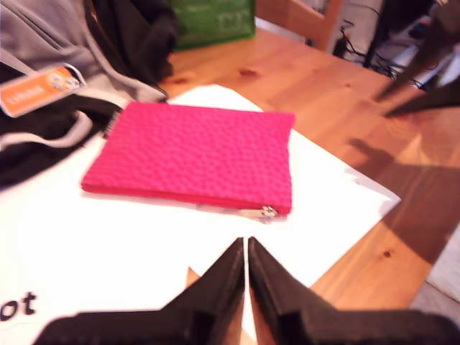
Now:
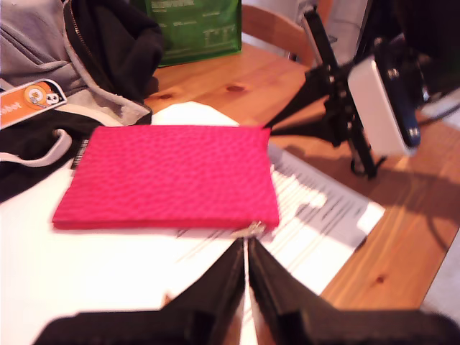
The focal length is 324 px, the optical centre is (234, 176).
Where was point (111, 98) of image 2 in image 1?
[128, 83]
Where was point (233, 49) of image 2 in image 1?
[247, 34]
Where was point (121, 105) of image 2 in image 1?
[137, 89]
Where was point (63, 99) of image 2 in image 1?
[83, 84]
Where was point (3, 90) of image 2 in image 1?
[25, 74]
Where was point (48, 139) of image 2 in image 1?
[69, 121]
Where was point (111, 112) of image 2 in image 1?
[127, 96]
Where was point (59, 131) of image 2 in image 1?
[79, 114]
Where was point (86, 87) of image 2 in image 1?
[104, 72]
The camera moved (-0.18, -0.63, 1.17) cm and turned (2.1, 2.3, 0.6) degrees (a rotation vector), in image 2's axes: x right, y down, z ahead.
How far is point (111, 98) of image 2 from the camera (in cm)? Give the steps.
Match in image 1: (128, 83)
Lens distortion: small
With the camera's turn undone = (128, 83) rotated by (-2.1, -2.3, -0.6) degrees = (114, 96)
Shift in x = 114 - 111 = 3 px, too small to triangulate
Estimated depth ≈ 42.2 cm
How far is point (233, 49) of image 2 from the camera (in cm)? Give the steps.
Match in image 1: (247, 34)
Lens distortion: small
With the camera's turn undone = (247, 34) rotated by (-2.1, -2.3, -0.6) degrees = (232, 48)
Shift in x = 232 - 233 = -1 px, too small to triangulate
Estimated depth ≈ 60.8 cm
